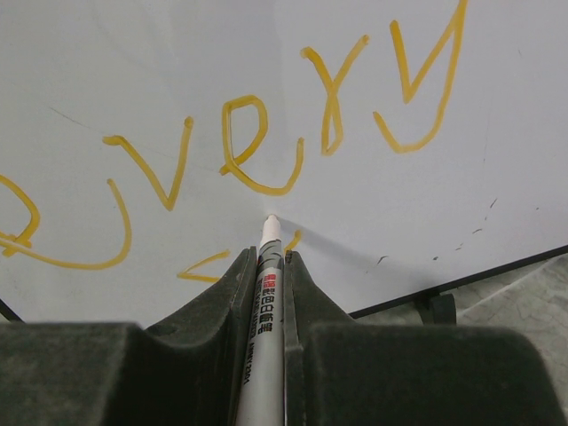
| pixel (x=91, y=217) depth | 17.9 cm |
| camera depth of pixel (x=454, y=183) | 19.1 cm |
| distance between pixel (x=454, y=183) and pixel (x=91, y=217) | 17.6 cm |
| range pixel (x=217, y=69) to pixel (x=325, y=98) | 4.6 cm |
| pixel (x=217, y=69) observed depth | 15.2 cm |
| pixel (x=452, y=31) distance from lens | 15.4 cm |
| sensor-to-pixel (x=325, y=98) distance | 16.3 cm |
